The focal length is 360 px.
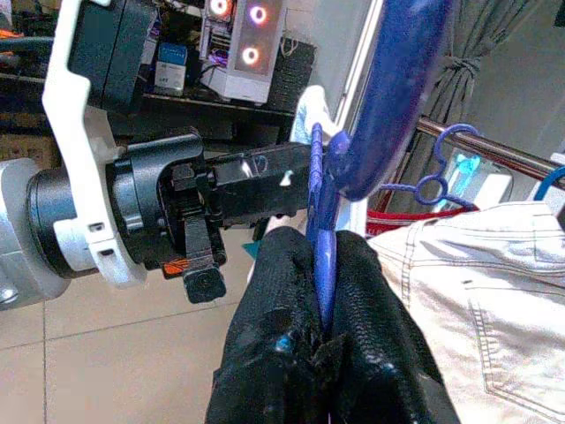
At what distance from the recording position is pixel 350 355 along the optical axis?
0.061m

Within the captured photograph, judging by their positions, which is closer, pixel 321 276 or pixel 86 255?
pixel 321 276

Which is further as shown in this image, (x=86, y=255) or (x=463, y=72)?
(x=463, y=72)

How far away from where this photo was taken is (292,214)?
0.564 ft

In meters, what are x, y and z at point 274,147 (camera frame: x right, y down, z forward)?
(-0.003, -0.028, 0.165)

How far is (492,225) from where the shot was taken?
337mm

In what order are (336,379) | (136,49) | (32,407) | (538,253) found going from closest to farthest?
(336,379)
(136,49)
(538,253)
(32,407)

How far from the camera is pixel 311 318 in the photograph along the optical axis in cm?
6.5

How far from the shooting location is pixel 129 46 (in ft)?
0.419

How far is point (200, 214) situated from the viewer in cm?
15.5

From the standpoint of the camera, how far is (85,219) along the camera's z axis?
0.440 feet

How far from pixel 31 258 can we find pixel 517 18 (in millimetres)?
1283

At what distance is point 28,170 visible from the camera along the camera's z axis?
0.151 meters

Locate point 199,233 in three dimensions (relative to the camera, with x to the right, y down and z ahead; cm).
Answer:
(-3.3, 1.0, 14.6)

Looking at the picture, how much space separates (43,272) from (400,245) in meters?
0.330

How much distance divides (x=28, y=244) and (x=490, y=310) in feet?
1.253

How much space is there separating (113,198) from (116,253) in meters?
0.022
